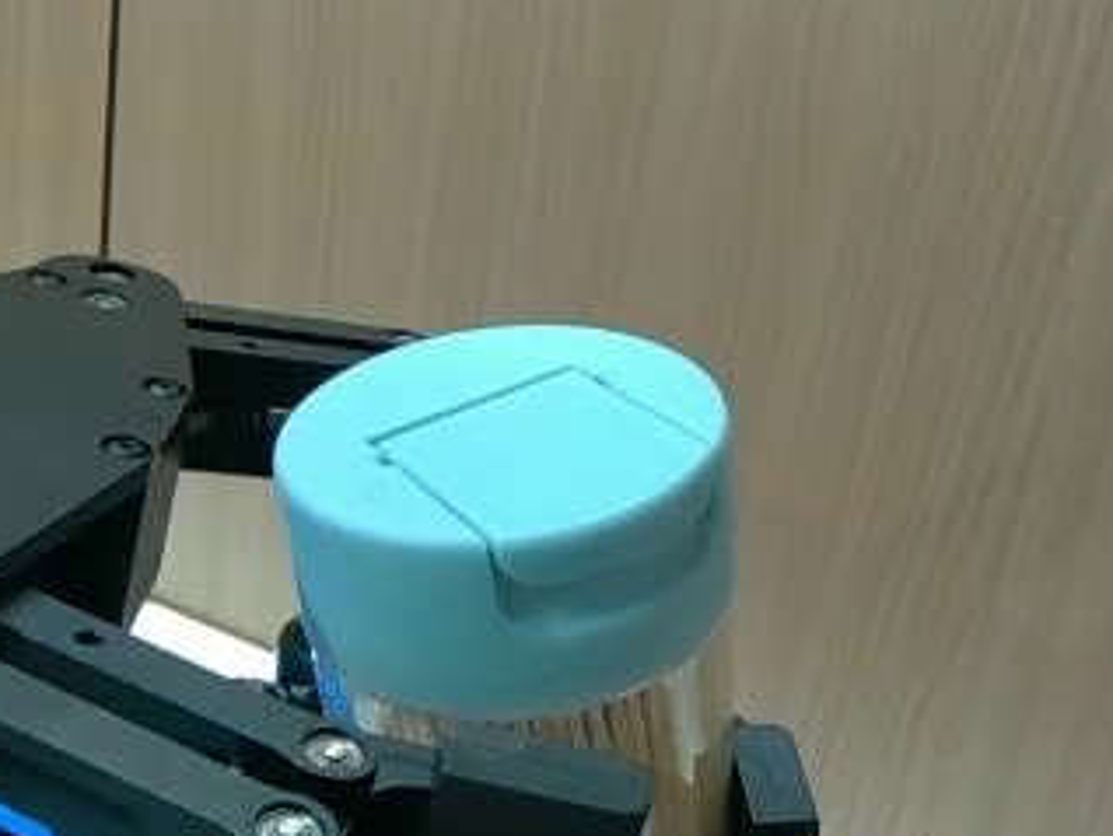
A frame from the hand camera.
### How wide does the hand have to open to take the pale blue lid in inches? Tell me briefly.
About 1.6 in across.

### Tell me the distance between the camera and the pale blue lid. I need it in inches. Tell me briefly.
About 4.9 in.

